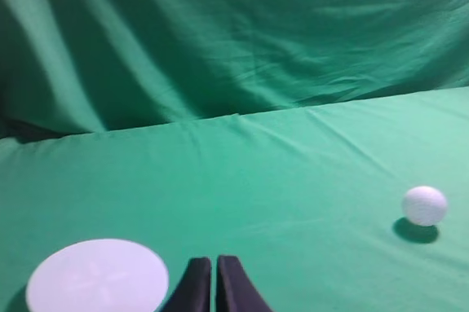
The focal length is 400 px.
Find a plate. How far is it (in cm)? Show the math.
Pixel: (98, 285)
Edges: (26, 287), (167, 287)
Apparent size = 167 - 26 = 141 px
True size ≈ 11.9 cm
Depth = focal length × true size / apparent size = 400 × 11.9 / 141 = 33.8 cm
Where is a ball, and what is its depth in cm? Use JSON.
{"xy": [424, 204], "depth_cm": 39.5}
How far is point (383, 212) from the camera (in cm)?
44.1
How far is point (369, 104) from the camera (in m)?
0.752
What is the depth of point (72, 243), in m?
0.420
